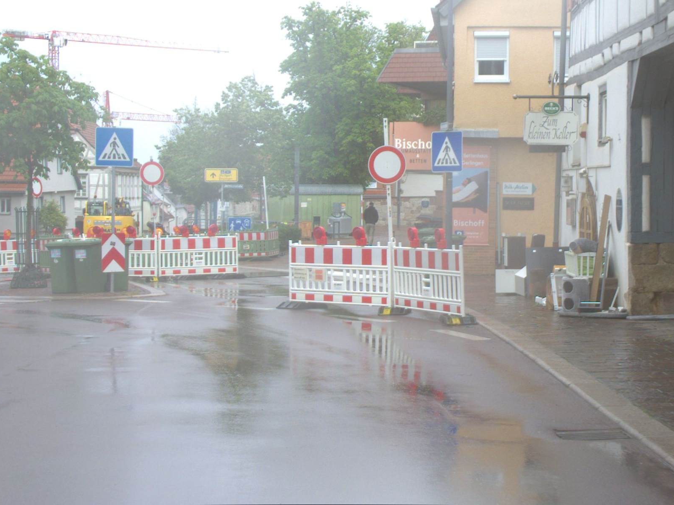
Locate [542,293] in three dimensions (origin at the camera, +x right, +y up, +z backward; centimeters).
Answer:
(356, -71, -2504)

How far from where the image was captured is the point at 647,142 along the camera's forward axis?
66.1ft

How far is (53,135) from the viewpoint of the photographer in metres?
31.1

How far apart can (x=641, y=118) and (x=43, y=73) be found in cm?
1510

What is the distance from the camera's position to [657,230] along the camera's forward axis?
20.1m

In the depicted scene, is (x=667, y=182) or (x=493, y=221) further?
(x=493, y=221)

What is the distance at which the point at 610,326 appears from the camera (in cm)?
1908

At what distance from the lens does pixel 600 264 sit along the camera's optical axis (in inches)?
832

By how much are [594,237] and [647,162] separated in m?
4.23

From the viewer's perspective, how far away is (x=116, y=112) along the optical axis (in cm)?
3192

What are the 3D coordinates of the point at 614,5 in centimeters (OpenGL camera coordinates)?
(431, 381, -2245)

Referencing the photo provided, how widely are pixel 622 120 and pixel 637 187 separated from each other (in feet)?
5.00

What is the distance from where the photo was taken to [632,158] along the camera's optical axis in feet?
68.4

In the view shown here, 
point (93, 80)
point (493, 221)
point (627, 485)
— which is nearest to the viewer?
point (627, 485)

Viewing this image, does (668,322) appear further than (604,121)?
No

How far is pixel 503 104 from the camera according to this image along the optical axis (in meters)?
34.2

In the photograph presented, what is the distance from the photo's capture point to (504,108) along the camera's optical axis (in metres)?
34.2

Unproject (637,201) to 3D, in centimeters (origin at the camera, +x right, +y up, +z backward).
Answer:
(423, 71, -2039)

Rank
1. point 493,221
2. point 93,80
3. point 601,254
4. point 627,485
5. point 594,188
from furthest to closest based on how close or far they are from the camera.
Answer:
point 493,221
point 93,80
point 594,188
point 601,254
point 627,485

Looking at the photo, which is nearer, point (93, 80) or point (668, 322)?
point (668, 322)

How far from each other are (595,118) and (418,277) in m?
5.60

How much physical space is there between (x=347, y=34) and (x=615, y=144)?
5694 cm

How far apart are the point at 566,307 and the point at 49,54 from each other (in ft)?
49.2
